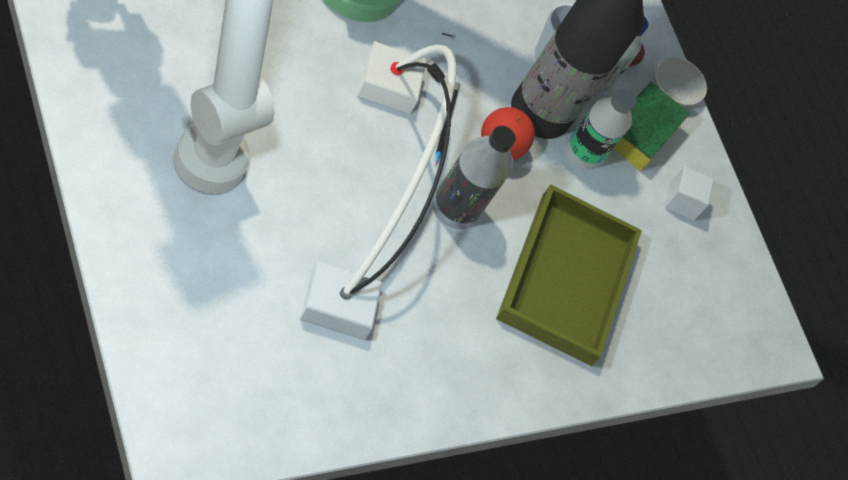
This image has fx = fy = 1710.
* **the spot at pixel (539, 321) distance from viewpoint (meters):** 2.1
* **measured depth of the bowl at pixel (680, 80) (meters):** 2.4
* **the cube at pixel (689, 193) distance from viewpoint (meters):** 2.3
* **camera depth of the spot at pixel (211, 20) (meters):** 2.2
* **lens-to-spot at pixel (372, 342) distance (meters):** 2.0
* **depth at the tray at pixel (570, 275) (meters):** 2.2
